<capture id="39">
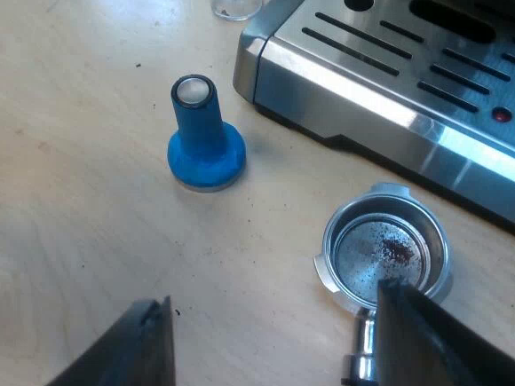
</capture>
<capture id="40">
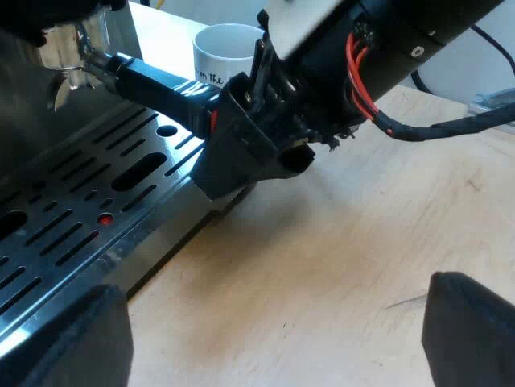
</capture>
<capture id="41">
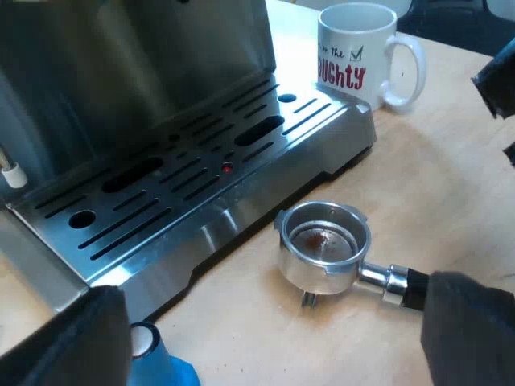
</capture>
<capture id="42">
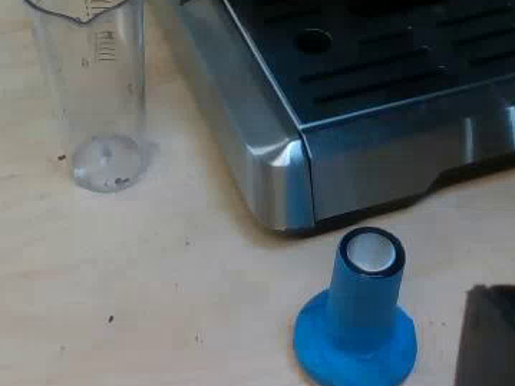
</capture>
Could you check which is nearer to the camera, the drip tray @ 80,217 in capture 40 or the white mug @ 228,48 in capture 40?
the drip tray
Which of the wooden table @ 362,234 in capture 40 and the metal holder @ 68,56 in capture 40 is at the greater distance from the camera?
the wooden table
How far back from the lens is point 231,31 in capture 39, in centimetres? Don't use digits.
forty-two centimetres
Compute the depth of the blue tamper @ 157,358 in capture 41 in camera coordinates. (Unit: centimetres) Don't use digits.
twenty-six centimetres
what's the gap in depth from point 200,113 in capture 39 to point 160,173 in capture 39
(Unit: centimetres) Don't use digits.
six centimetres
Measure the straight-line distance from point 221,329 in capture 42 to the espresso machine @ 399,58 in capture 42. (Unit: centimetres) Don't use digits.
fifteen centimetres
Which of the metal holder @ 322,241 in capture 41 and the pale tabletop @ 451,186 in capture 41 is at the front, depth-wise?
the metal holder
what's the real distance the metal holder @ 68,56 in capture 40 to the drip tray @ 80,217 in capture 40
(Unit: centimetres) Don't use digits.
eleven centimetres
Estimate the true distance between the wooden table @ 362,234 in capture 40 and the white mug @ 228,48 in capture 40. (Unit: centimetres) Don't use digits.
twenty-five centimetres
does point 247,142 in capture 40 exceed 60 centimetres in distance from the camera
no
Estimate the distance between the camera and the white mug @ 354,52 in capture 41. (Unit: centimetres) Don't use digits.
forty-nine centimetres
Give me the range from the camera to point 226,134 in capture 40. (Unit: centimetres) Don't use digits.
twenty-six centimetres
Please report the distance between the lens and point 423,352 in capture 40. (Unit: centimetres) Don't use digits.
thirty-five centimetres
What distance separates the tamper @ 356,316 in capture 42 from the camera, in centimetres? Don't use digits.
thirty-four centimetres
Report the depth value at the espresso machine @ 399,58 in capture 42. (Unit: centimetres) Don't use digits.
forty-two centimetres
